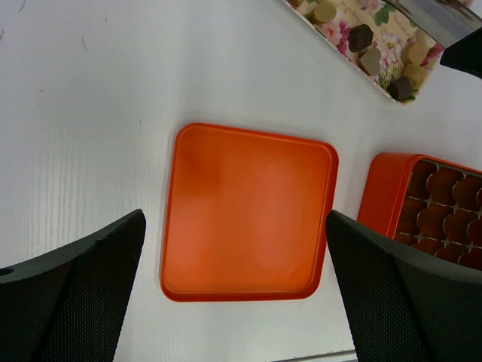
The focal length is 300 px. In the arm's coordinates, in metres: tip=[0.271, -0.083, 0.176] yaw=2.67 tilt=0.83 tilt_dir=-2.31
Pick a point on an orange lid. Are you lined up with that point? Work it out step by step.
Orange lid: at (251, 192)
Spot straight below the gripper: (192, 187)
Gap right in the picture ≈ 0.064 m
Gap up in the picture ≈ -0.008 m
Picture right, in the arm's axes = (cos(yaw), sin(yaw)) = (cos(2.67), sin(2.67)) = (-0.891, 0.454)
Picture up, in the arm's axes = (-sin(yaw), cos(yaw)) = (-0.454, -0.891)
Move = gap right · picture right + gap up · picture up = 0.064 · (-0.891, 0.454) + (-0.008) · (-0.454, -0.891) = (-0.053, 0.036) m
Goal = tip + move = (0.271, -0.083) + (-0.053, 0.036) = (0.218, -0.047) m
Distance to move = √((-0.053)² + 0.036²) = 0.064 m
Lined up (within 0.02 m)? 0.064 ≥ 0.02, so no
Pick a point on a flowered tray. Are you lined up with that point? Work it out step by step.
Flowered tray: at (394, 32)
Spot straight below the gripper: (192, 187)
Gap right in the picture ≈ 0.237 m
Gap up in the picture ≈ 0.178 m
Picture right, in the arm's axes = (cos(yaw), sin(yaw)) = (cos(2.67), sin(2.67)) = (-0.891, 0.454)
Picture up, in the arm's axes = (-sin(yaw), cos(yaw)) = (-0.454, -0.891)
Move = gap right · picture right + gap up · picture up = 0.237 · (-0.891, 0.454) + 0.178 · (-0.454, -0.891) = (-0.292, -0.051) m
Goal = tip + move = (0.271, -0.083) + (-0.292, -0.051) = (-0.021, -0.134) m
Distance to move = √((-0.292)² + (-0.051)²) = 0.296 m
Lined up (within 0.02 m)? 0.296 ≥ 0.02, so no
